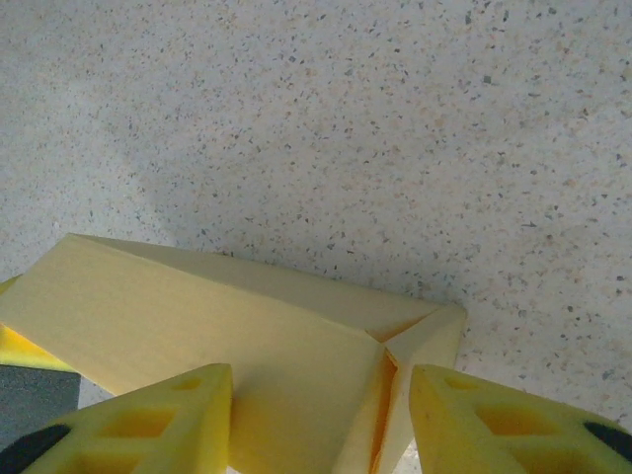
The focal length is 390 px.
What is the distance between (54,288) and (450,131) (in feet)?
0.593

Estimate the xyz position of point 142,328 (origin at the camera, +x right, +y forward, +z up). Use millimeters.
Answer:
(-54, 119, -27)

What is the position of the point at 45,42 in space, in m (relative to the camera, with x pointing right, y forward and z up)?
(-0.264, 0.372, 0.192)

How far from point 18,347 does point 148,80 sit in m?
0.227

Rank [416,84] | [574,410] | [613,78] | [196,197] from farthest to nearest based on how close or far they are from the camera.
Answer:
[196,197] > [416,84] > [613,78] > [574,410]

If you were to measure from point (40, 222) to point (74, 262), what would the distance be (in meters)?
0.287

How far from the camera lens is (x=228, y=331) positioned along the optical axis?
105 mm

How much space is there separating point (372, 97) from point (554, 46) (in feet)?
0.270

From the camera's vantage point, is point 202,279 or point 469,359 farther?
point 469,359

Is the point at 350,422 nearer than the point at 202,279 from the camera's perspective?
Yes

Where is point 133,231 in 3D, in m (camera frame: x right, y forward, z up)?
(-0.144, 0.301, 0.007)

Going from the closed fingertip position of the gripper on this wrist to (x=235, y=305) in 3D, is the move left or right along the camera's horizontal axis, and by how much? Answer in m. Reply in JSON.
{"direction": "left", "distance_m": 0.024}

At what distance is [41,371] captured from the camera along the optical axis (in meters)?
0.142

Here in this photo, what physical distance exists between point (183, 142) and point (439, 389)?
0.251 metres

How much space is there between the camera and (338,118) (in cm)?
21.2

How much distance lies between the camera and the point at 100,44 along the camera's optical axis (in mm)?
326

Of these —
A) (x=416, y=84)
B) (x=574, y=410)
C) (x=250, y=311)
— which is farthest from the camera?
(x=416, y=84)

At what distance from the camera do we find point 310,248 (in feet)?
0.724

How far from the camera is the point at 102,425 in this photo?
0.216ft

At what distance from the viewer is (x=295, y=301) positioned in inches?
4.35

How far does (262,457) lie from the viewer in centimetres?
8.3

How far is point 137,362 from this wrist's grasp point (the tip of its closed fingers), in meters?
0.057

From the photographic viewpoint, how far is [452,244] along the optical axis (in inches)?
7.15

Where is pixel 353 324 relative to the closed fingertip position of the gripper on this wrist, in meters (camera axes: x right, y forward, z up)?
(0.007, 0.003, 0.014)

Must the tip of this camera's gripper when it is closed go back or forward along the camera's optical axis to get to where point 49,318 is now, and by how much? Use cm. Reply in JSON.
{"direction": "forward", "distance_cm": 4.3}

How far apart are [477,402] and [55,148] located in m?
0.418
